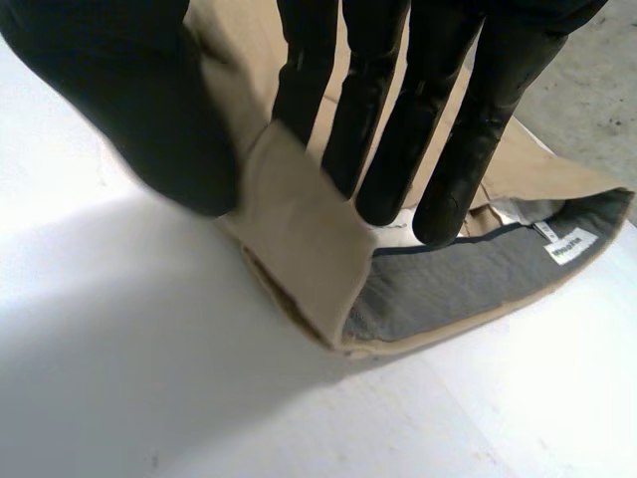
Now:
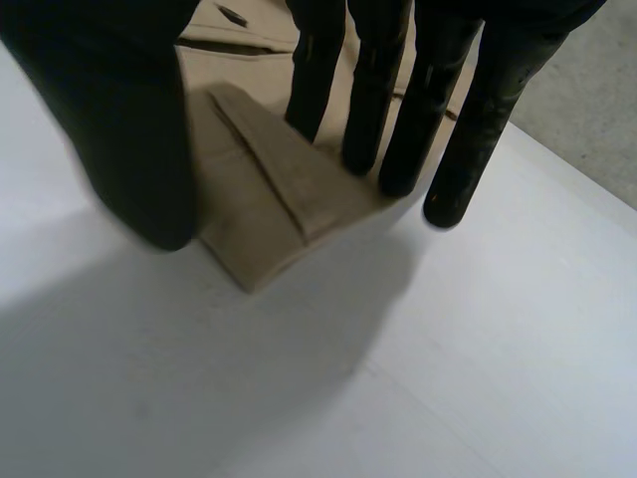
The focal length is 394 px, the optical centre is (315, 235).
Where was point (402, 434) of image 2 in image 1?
out of view
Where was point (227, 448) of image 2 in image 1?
out of view
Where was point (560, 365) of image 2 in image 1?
out of view
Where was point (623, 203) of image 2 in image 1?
out of view
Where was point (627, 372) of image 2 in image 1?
out of view
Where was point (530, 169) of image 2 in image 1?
[632, 266]
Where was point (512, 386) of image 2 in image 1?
out of view
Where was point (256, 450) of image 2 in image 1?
out of view
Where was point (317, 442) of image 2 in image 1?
out of view
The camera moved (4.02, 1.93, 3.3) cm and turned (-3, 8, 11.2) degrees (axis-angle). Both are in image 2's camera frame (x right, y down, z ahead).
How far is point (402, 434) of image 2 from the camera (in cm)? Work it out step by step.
Match in image 1: out of view, so can't triangulate
Depth by eye ≈ 10.9 cm
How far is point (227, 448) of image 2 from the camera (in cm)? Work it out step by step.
Match in image 1: out of view, so can't triangulate
Depth by eye ≈ 8.7 cm
